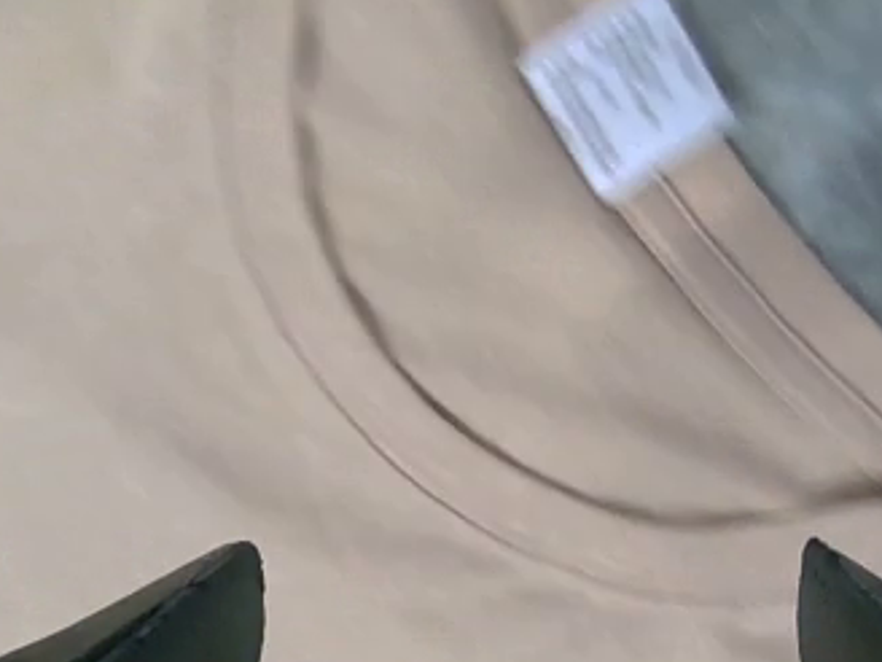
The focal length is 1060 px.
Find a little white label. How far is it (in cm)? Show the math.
Location: (622, 92)
Endpoints: (580, 14), (674, 166)
Span in the image = √((674 − 580)² + (166 − 14)²) = 179 px
Real span ≈ 3.4 cm
Depth = focal length × real span / span in the image = 1060 × 3.4 / 179 = 20.1 cm
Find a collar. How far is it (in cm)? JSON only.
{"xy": [463, 485], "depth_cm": 24.1}
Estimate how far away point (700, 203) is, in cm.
21.1
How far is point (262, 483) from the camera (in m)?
0.25
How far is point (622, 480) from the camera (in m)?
0.23
